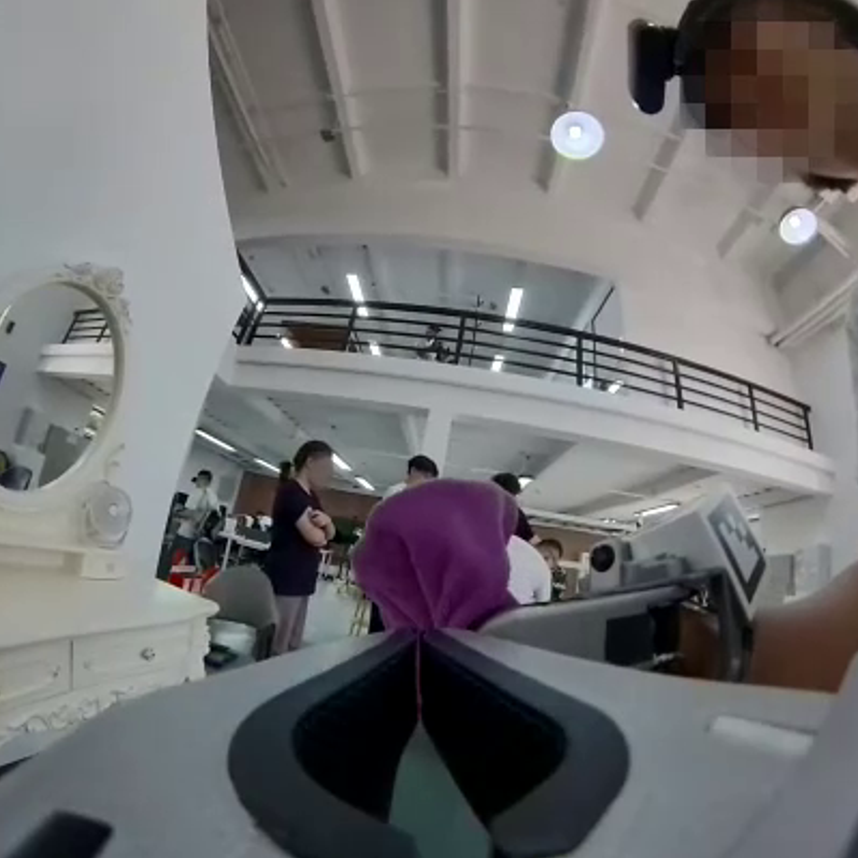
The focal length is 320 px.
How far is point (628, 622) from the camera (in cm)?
11.0
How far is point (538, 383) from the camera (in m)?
2.951
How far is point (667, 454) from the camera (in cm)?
279.2
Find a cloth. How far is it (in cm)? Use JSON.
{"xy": [435, 555], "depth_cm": 11.6}
